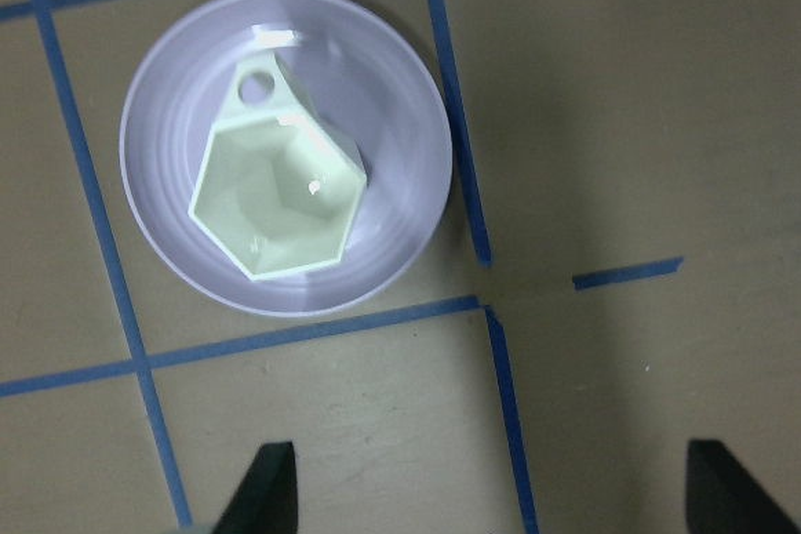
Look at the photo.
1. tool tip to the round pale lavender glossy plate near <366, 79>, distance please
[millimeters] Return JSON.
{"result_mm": 281}
